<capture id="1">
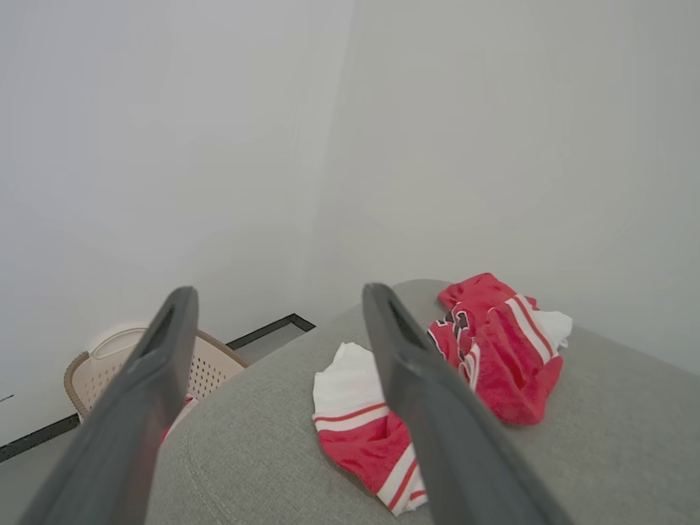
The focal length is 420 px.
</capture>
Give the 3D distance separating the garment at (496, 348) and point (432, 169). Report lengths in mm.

511 mm

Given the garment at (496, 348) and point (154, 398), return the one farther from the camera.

the garment at (496, 348)

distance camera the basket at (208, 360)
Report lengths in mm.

743 mm

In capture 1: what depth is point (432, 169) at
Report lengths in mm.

778 mm

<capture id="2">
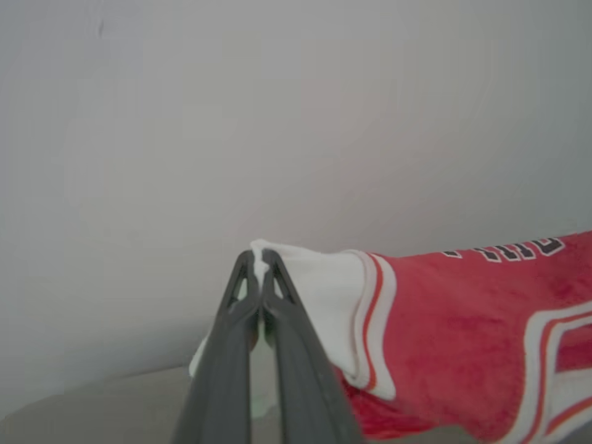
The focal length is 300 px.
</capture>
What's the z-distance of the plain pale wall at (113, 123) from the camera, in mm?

305 mm

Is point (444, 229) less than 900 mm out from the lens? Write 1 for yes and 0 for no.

1

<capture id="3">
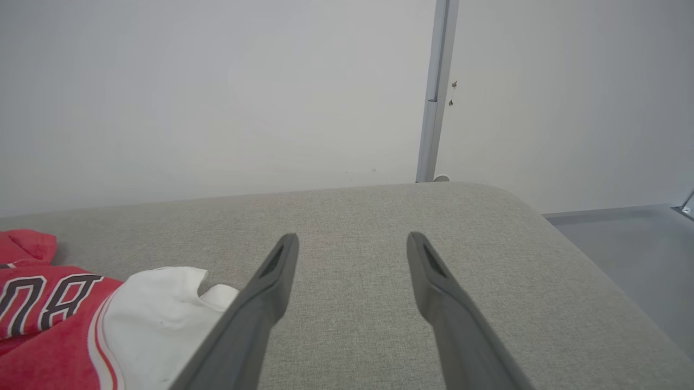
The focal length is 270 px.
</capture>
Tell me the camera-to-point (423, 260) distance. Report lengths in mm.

89 mm

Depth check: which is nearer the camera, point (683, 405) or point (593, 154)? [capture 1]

point (683, 405)

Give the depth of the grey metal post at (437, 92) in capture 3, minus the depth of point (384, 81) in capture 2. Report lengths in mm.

187 mm

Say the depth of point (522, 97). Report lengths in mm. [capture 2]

439 mm

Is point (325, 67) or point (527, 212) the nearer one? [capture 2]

point (325, 67)

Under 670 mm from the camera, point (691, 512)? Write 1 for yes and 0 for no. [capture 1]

1

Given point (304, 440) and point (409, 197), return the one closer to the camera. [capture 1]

point (304, 440)

